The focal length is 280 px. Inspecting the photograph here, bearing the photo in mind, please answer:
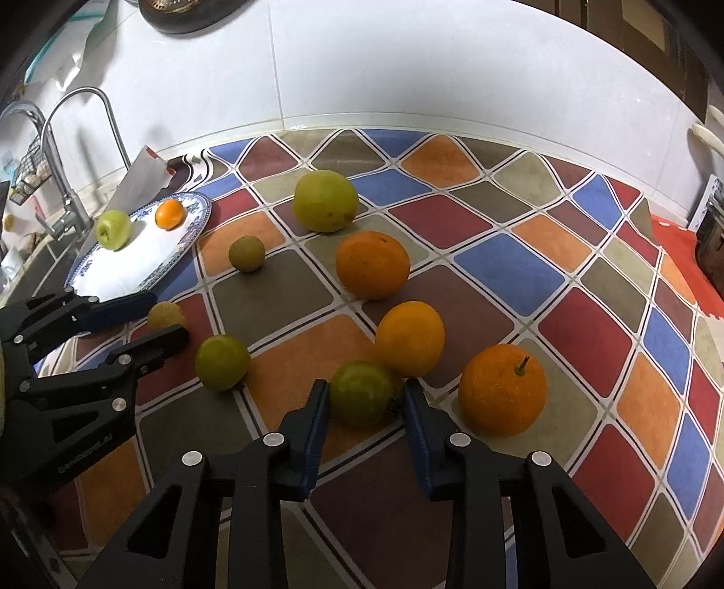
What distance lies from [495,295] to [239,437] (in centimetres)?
17.0

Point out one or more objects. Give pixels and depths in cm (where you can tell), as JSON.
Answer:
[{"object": "dark green fruit", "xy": [362, 392], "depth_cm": 10.9}, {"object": "tap", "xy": [54, 158]}, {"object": "green citrus", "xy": [222, 362], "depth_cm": 11.8}, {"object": "large yellow-green fruit", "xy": [325, 200], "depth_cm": 18.3}]

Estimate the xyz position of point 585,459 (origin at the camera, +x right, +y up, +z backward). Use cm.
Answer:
(11.5, -7.7, -9.6)

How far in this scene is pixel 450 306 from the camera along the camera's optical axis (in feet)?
0.534

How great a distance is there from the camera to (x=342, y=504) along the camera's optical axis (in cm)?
9.7

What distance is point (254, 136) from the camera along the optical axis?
11.79 inches

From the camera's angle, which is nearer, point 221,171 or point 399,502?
point 399,502

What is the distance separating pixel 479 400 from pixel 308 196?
16.6cm

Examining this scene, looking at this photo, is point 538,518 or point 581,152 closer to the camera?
point 538,518

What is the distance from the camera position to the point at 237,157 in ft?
1.010

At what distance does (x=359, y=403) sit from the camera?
0.356 ft

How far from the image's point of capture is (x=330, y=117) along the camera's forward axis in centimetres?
28.9

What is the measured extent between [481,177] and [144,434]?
15.02 inches

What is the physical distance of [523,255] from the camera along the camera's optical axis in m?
0.192

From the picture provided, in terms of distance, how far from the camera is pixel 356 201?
0.637ft

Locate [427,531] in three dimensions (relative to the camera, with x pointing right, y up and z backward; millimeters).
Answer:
(26, -92, -88)

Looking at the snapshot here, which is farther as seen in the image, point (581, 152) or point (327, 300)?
point (581, 152)

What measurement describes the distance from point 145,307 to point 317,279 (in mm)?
120
